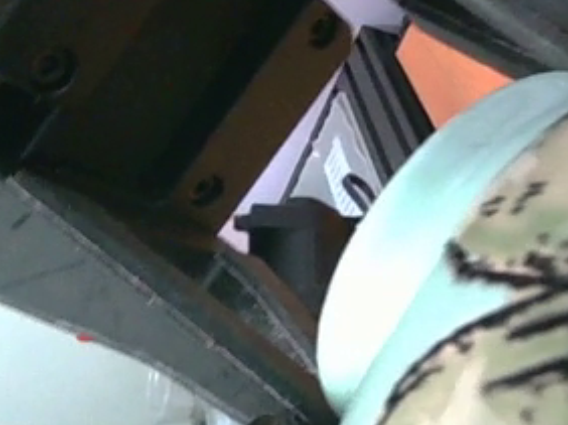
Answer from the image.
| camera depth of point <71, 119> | 13.5 cm. |
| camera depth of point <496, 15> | 9.8 cm. |
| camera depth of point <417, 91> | 62.4 cm. |
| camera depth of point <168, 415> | 89.8 cm. |
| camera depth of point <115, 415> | 123.0 cm. |
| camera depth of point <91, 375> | 117.1 cm. |
